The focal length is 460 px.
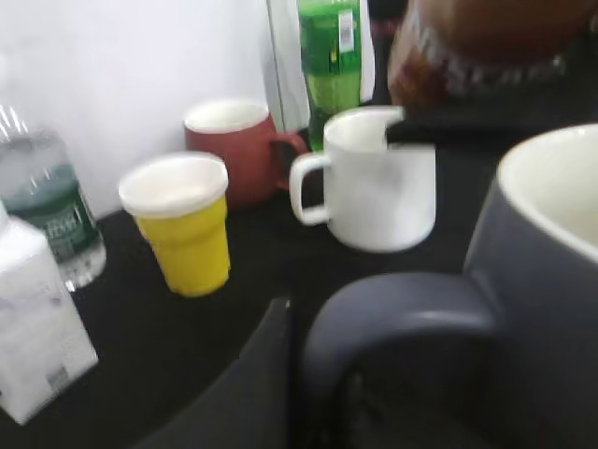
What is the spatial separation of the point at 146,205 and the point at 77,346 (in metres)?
0.089

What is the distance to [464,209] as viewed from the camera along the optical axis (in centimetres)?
37.9

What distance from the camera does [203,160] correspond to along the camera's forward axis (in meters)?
0.333

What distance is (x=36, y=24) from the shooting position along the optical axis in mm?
364

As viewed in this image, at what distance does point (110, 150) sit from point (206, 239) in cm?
19.0

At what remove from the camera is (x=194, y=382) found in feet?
0.854

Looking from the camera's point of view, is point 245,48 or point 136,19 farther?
point 245,48

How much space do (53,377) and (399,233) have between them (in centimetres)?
23.6

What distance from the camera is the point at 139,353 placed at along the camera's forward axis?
0.283 m

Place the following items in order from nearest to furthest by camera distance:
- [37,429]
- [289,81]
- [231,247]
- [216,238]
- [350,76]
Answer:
[37,429], [216,238], [231,247], [350,76], [289,81]

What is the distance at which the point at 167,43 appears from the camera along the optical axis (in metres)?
0.440

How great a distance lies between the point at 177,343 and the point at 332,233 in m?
0.145

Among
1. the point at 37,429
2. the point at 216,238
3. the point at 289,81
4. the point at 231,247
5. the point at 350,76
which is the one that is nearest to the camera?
the point at 37,429

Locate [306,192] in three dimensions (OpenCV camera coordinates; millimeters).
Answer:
(6, -16, 432)

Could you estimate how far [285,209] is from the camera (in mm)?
409

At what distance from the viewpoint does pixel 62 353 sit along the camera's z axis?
257 mm

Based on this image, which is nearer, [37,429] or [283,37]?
[37,429]

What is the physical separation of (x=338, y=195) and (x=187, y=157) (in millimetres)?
115

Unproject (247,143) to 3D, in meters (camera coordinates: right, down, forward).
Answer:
(-0.044, -0.056, 0.390)

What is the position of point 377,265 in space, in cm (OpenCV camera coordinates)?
(5.6, 4.0, 33.0)

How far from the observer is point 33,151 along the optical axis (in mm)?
306

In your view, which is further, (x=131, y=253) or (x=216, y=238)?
(x=131, y=253)

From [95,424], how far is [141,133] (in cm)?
28.2
